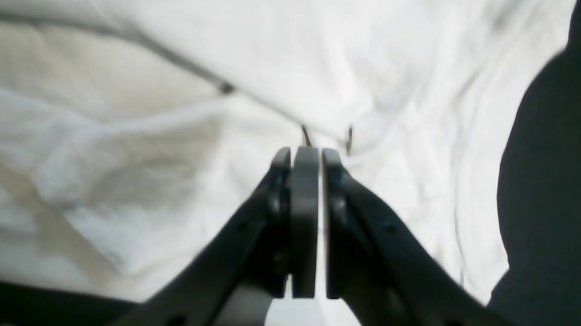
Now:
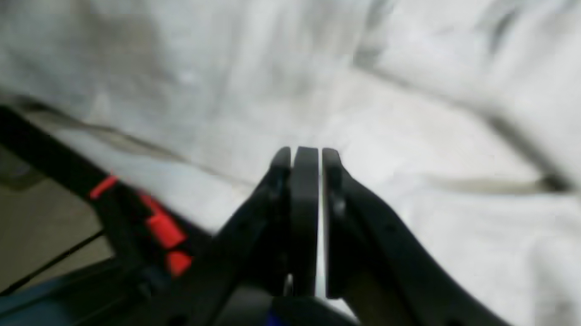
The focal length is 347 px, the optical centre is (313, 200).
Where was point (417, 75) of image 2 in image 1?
[48, 14]
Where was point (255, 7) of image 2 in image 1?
out of view
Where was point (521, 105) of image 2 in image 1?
[153, 17]
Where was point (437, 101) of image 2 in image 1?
[83, 36]
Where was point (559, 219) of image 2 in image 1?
[240, 123]
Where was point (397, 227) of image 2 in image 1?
on the gripper
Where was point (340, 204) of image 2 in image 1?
on the gripper
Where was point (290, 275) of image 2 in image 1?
on the gripper
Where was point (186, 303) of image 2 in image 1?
on the gripper
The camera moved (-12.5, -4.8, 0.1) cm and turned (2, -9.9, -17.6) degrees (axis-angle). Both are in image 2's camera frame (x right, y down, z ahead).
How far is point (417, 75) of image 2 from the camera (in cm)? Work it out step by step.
Same point in image 1: (48, 14)
Lens distortion: small
Corrected for the turn = (48, 14) rotated by (-2, 9.9, 17.6) degrees = (192, -10)
Shift in x = 192 - 417 = -225 px
Pixels from centre = 192 - 313 = -121 px
Depth = (focal length * move right - pixels from centre * move ahead) / shift = (347 * (-12.5) - (-121) * 0.1) / (-225) = (-4337.5 - (-12.1)) / (-225) = -4325.4 / (-225) = 19.2 cm
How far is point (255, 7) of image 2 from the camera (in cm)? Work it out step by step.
Same point in image 1: out of view, so can't triangulate
Depth: about 18.8 cm
